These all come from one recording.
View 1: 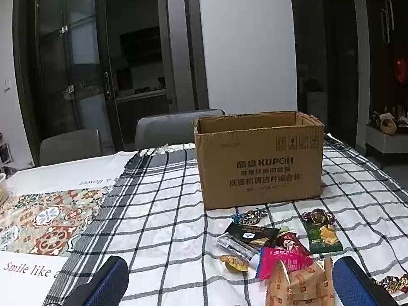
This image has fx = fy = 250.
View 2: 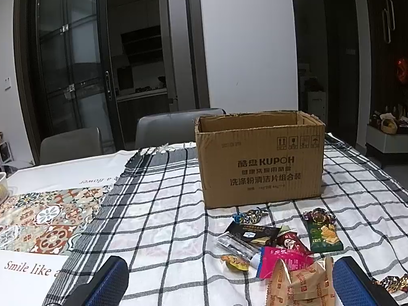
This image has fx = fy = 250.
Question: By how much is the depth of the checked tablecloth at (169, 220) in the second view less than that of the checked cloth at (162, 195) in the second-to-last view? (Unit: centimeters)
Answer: 9.4cm

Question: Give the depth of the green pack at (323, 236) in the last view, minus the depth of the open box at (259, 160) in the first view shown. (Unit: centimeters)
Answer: -7.1cm

